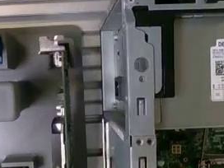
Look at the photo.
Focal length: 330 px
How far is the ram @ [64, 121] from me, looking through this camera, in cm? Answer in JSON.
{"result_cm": 29.8}
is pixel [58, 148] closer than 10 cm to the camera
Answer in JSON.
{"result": false}
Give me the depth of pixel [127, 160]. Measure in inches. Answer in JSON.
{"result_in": 8.7}
